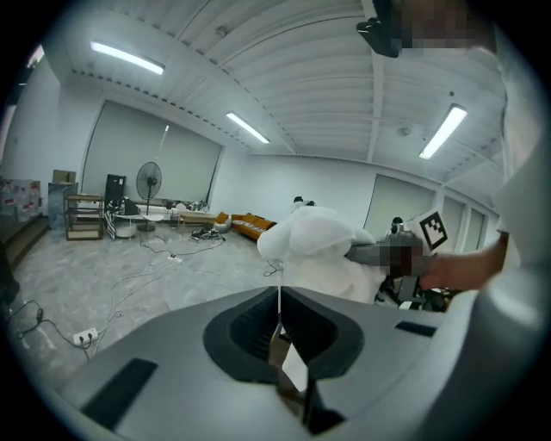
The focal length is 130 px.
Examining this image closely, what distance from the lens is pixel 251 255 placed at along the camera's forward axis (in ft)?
8.885

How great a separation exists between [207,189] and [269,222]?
2.278 meters

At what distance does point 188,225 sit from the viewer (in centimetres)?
326.6

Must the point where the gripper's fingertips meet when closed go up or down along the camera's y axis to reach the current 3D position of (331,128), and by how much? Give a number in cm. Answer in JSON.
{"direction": "up", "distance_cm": 184.8}

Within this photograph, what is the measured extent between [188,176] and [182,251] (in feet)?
7.756

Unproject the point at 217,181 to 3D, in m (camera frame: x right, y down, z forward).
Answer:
(-1.875, -1.242, 3.789)

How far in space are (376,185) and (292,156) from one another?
2.411 metres

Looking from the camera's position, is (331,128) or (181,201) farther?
(181,201)

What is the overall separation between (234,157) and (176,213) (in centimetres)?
252.4

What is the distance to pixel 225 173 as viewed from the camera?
392.1 centimetres

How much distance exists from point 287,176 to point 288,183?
24.3 centimetres

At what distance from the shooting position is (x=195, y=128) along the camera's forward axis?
8.830 ft

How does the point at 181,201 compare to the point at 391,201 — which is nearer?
the point at 391,201

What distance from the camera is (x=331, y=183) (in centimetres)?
306.7

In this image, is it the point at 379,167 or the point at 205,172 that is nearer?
the point at 379,167

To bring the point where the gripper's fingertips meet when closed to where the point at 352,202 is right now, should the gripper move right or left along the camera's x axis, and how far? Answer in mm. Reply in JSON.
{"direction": "right", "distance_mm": 1792}

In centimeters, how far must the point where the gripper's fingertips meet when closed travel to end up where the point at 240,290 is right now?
173.8

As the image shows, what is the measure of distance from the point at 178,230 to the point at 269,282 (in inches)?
100.18

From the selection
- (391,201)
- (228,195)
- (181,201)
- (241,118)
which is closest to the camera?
(241,118)

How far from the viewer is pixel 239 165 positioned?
4.234m

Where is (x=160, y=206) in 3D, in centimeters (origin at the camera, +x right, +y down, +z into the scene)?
(-315.4, -39.1, 281.7)

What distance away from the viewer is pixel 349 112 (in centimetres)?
152.1

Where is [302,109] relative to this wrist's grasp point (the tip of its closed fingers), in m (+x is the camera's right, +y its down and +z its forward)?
(0.437, -1.979, 1.715)

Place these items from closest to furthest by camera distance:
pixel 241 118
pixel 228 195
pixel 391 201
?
pixel 241 118, pixel 391 201, pixel 228 195

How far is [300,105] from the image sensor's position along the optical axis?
1.731m

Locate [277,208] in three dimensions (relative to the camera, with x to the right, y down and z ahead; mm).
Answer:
(21, -374, 3809)

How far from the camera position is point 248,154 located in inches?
170.99
